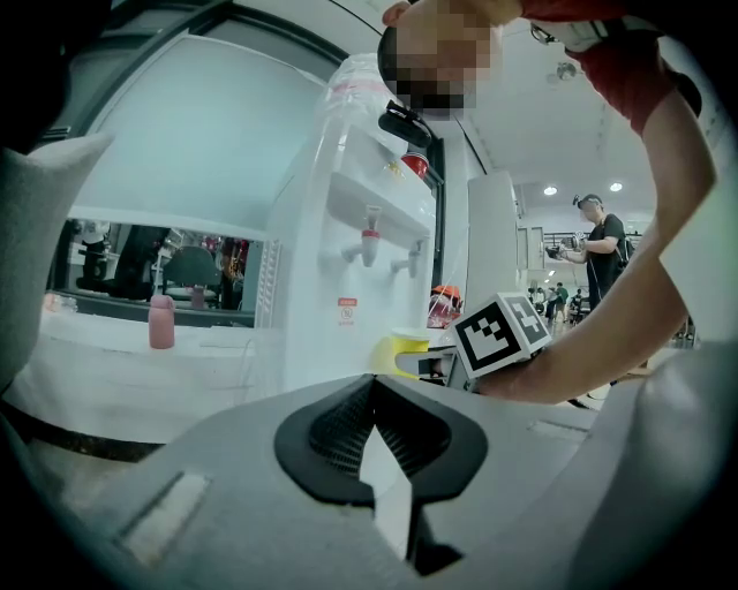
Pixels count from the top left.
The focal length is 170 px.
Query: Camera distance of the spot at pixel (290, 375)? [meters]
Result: 0.17
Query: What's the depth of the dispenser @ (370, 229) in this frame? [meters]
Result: 0.21
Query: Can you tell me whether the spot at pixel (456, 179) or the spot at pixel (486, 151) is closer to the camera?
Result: spot at pixel (456, 179)
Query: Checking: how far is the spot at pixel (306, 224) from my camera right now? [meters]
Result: 0.17
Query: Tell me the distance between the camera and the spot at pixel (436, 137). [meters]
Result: 1.67
